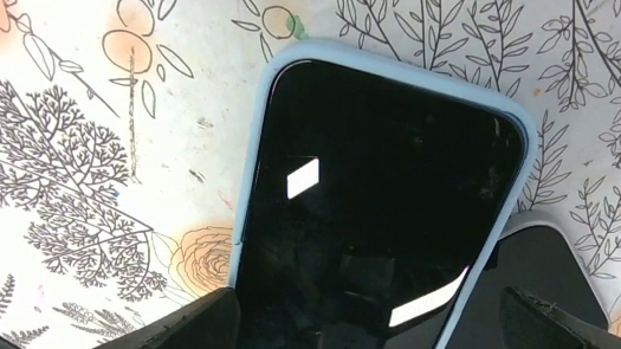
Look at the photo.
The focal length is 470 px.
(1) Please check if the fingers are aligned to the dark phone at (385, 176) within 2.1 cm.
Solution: no
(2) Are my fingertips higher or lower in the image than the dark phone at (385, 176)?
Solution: The fingertips are lower in the image.
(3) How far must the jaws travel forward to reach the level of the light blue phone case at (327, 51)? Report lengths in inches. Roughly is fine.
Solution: Estimated 1 in.
